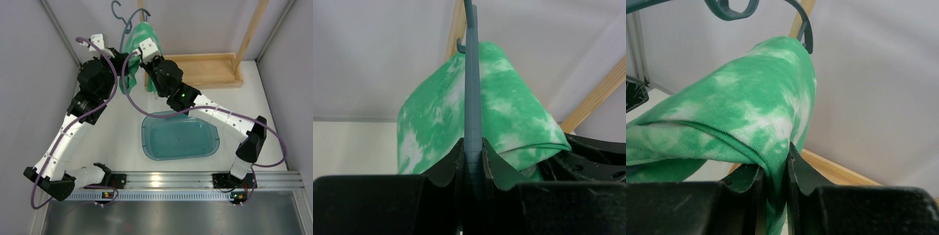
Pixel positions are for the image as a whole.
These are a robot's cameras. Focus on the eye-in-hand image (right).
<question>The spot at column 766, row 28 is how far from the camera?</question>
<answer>19.1 inches.</answer>
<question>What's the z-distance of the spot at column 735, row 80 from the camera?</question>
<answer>4.9 inches.</answer>
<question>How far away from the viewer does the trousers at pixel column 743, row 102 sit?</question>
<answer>4.3 inches.</answer>
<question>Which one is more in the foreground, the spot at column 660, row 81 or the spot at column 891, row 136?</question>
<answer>The spot at column 891, row 136.</answer>
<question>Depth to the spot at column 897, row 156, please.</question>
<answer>23.8 inches.</answer>
